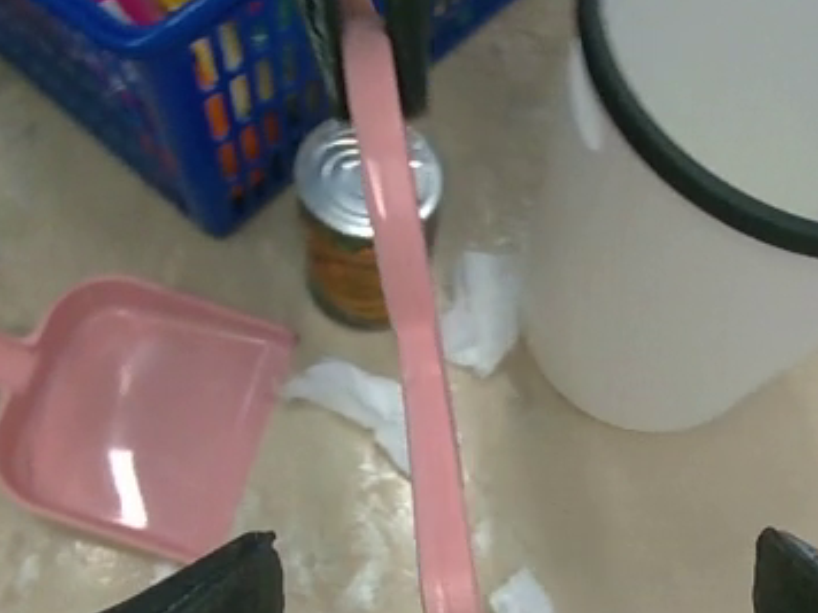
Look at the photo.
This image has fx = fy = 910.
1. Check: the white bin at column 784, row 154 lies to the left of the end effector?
no
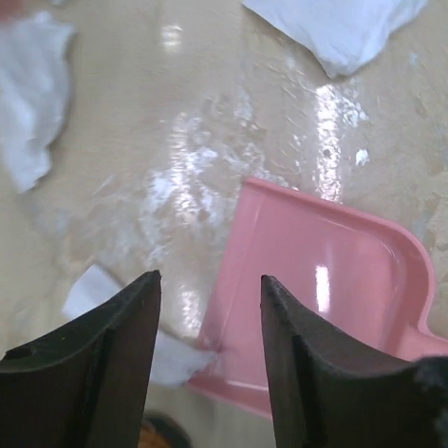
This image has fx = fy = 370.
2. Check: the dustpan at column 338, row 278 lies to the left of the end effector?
no
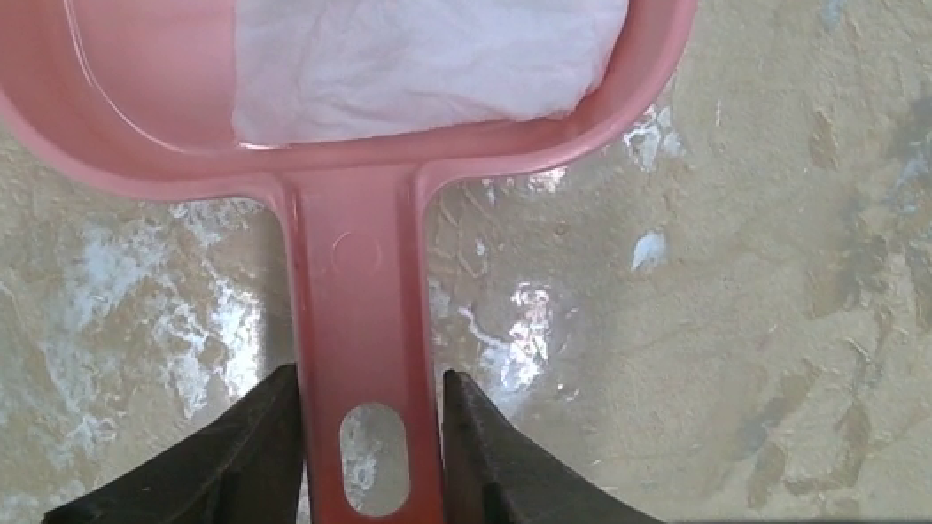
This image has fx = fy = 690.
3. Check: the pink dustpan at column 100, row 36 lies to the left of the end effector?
yes
